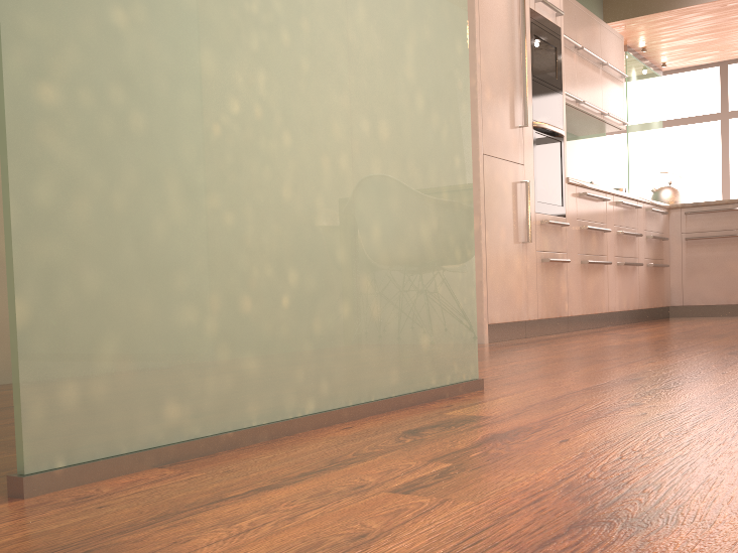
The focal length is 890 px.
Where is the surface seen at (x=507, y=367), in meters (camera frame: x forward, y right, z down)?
(2.83, 0.44, 0.29)

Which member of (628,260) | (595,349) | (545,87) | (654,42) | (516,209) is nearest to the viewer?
(595,349)

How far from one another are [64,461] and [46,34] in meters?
0.55

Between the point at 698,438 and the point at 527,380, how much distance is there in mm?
1022

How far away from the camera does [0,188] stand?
286 cm

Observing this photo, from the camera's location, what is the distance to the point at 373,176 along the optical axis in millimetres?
1802

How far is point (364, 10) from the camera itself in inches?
70.9

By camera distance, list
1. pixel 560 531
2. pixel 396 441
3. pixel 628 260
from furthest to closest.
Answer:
pixel 628 260 > pixel 396 441 > pixel 560 531

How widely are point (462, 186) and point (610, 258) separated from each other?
4.01 metres

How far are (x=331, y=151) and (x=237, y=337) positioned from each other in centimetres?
44

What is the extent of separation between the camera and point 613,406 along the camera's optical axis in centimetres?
177

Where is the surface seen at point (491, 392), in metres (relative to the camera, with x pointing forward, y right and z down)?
(2.11, 0.29, 0.28)

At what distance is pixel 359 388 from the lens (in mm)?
1722

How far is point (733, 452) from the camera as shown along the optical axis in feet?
4.05

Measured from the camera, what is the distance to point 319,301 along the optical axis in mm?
1622

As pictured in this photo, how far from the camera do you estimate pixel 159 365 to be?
1.27m

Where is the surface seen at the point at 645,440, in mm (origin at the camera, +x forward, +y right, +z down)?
(1354, 419, 250)

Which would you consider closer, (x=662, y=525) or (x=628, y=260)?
(x=662, y=525)

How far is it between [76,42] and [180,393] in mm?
509

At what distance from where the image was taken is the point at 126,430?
1.21 metres

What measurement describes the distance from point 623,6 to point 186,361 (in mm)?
7705

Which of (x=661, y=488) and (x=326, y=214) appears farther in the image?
(x=326, y=214)

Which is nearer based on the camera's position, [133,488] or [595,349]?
[133,488]
